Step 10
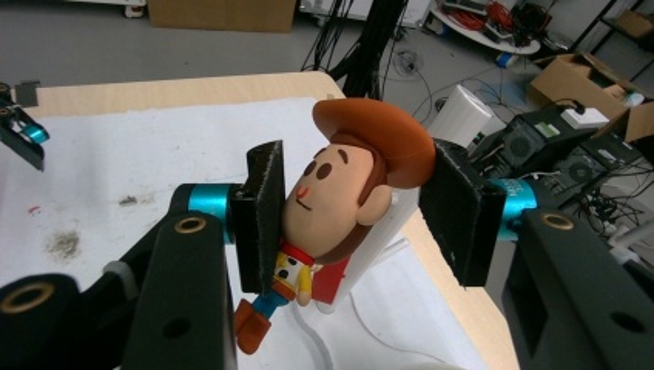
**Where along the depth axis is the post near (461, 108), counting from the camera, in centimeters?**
Approximately 14.1 centimeters.

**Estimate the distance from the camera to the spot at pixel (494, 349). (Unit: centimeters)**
Approximately 36.6 centimeters.

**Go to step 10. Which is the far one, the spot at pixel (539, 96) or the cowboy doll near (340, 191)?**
The spot at pixel (539, 96).

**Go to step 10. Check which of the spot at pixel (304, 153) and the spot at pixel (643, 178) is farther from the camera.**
The spot at pixel (643, 178).

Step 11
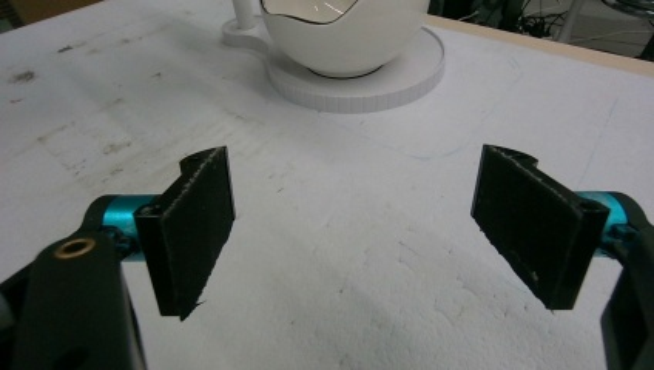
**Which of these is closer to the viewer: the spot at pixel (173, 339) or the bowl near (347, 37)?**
The spot at pixel (173, 339).

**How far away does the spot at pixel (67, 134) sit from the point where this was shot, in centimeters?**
Approximately 28.1 centimeters.

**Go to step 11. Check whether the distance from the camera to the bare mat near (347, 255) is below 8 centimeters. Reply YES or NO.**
NO.

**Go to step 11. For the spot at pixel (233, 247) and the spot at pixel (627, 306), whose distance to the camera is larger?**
The spot at pixel (233, 247).

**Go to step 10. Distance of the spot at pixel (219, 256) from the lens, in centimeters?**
Approximately 6.4 centimeters.

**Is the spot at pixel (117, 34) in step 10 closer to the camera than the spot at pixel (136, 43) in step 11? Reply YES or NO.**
NO.

